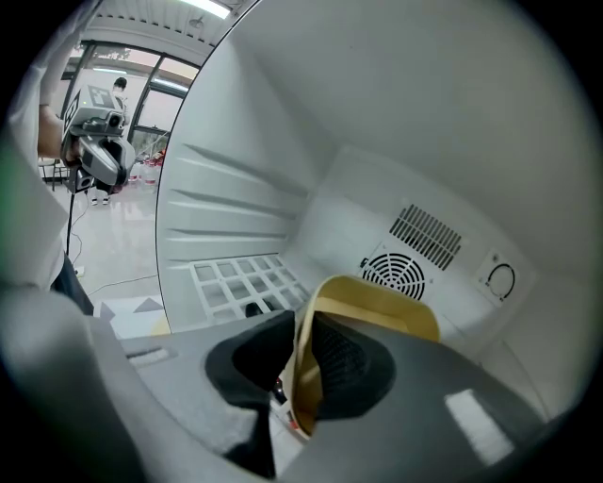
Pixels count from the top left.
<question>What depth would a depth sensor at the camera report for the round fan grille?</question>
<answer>It's 15.8 cm away.</answer>
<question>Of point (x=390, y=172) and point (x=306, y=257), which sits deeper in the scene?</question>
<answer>That's point (x=306, y=257).</answer>
